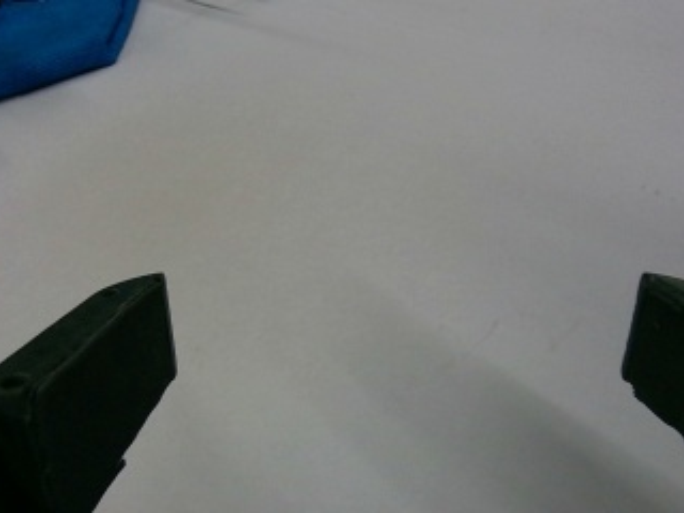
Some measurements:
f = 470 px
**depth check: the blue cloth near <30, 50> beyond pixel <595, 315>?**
yes

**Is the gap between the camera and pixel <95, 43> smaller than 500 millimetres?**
yes

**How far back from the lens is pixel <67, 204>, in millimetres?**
256 millimetres

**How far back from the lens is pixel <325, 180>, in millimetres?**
214 millimetres

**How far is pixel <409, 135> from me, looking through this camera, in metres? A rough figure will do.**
0.22 metres

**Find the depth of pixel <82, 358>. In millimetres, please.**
65 millimetres

